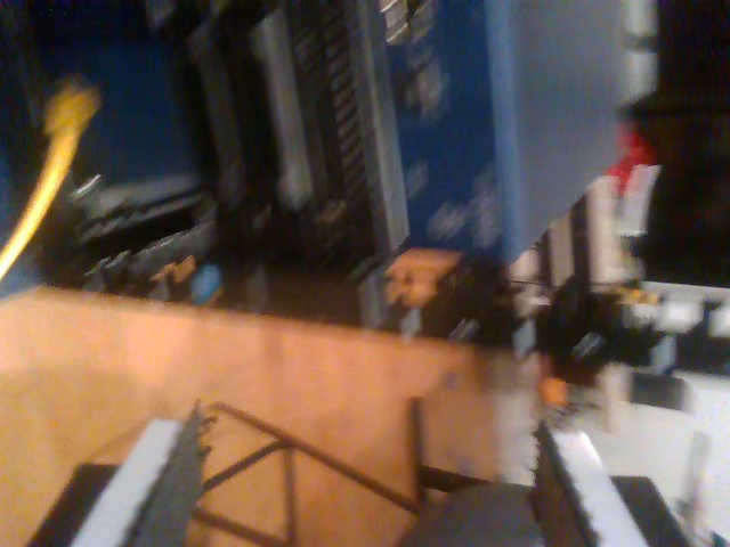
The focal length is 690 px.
line length the surface at column 288, row 122 to the surface at column 354, row 105: 0.03m
depth of the surface at column 38, row 310: 0.38m
range to the surface at column 414, row 51: 0.24m
camera depth of the surface at column 251, row 86: 0.28m
depth reading for the surface at column 339, row 519: 0.79m
depth at the surface at column 478, row 169: 0.25m
distance from the surface at column 251, row 86 to the surface at column 38, row 310: 0.20m
the surface at column 354, row 105 distance from lens: 0.26m
